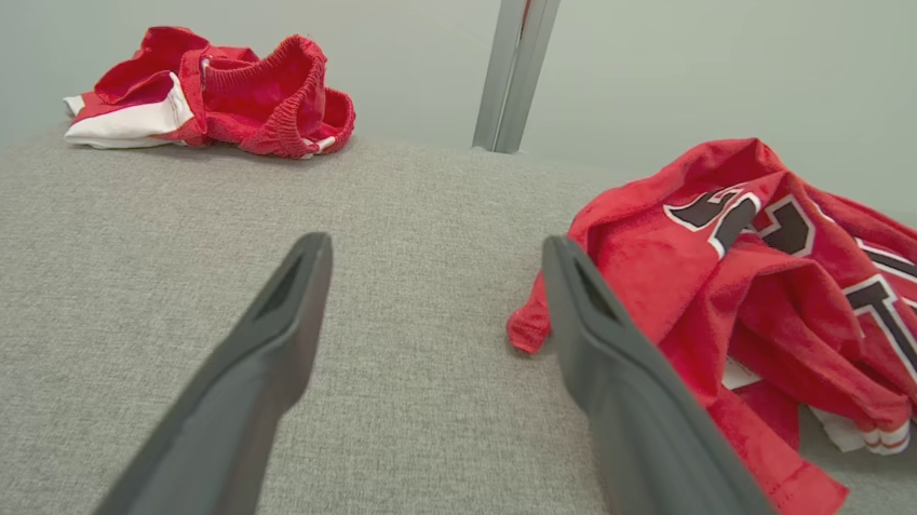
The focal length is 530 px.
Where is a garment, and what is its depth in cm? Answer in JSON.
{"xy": [197, 93], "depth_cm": 36.2}
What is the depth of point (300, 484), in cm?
18.9
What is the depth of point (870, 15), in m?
0.70
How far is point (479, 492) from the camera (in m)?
0.20
